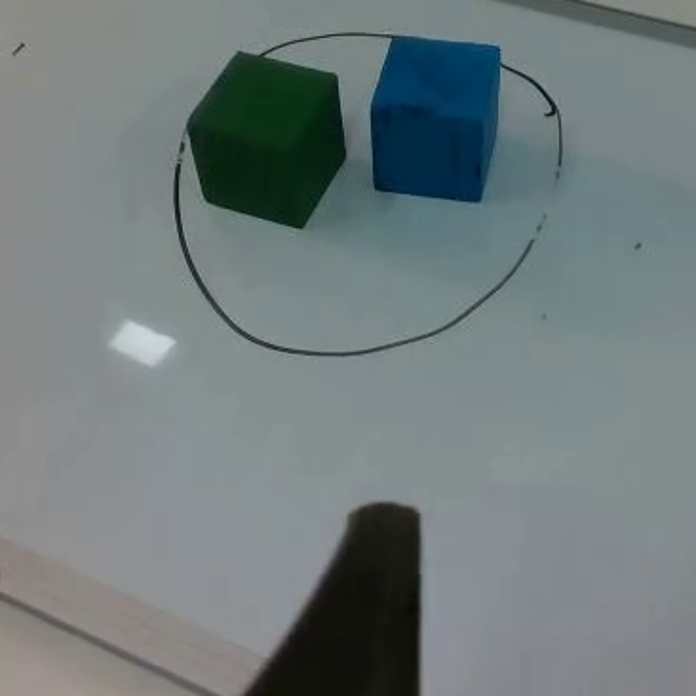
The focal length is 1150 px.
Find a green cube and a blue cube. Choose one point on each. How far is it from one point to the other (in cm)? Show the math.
Green cube: at (269, 137), depth ≈ 47.3 cm
Blue cube: at (434, 116), depth ≈ 47.3 cm
Offset in the image plane ≈ 6.8 cm
Depth offset = 47.3 − 47.3 = 0.0 cm
Distance = √(offset in the image plane² + depth offset²) = √(6.8² + 0.0²) = 6.8 cm
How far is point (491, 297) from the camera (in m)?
0.480
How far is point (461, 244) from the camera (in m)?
0.500
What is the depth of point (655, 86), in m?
0.565
